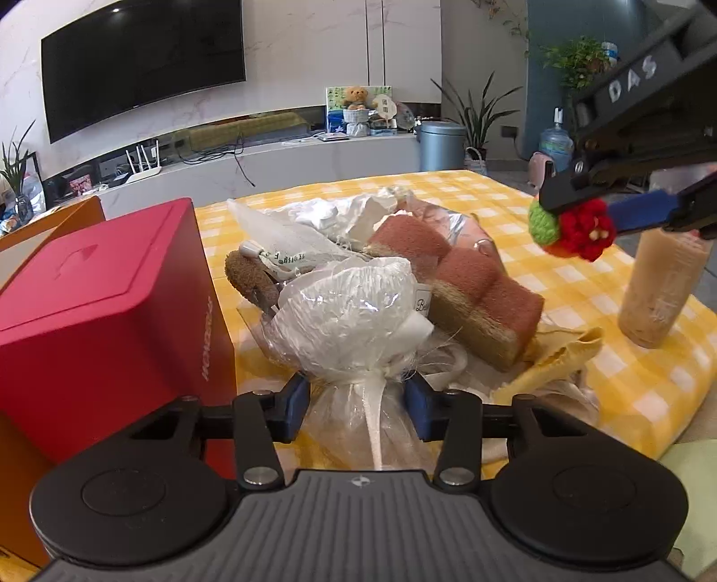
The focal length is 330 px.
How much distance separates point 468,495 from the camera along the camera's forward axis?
56 millimetres

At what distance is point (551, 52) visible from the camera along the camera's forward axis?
1647 millimetres

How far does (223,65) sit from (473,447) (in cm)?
184.2

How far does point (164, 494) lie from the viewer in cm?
4.9

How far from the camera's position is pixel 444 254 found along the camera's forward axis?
19.0cm

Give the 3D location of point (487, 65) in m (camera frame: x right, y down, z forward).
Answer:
(0.872, -1.599, 1.754)

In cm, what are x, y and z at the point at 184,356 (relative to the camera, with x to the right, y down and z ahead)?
(-6.5, 2.1, 11.2)

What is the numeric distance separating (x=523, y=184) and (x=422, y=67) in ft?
3.274

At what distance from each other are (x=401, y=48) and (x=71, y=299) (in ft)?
6.930

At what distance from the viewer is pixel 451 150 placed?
1535 mm

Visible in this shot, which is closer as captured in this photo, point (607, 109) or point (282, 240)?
point (607, 109)

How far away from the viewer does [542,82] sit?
188.7cm

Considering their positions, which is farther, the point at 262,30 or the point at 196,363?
the point at 262,30

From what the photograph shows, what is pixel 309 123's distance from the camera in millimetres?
1693

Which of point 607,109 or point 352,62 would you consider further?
point 352,62

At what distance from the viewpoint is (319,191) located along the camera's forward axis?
52.1cm

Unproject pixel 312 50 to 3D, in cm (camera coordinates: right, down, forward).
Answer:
(-25.5, -135.4, 144.3)

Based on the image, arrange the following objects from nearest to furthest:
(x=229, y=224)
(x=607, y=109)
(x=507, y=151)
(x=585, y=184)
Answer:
(x=607, y=109)
(x=585, y=184)
(x=229, y=224)
(x=507, y=151)

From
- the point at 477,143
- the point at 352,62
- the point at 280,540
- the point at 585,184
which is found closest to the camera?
the point at 280,540

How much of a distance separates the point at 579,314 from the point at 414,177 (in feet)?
1.360

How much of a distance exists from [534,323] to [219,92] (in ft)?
6.163

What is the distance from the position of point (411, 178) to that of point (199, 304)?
50.8cm

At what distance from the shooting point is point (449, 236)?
0.255 m
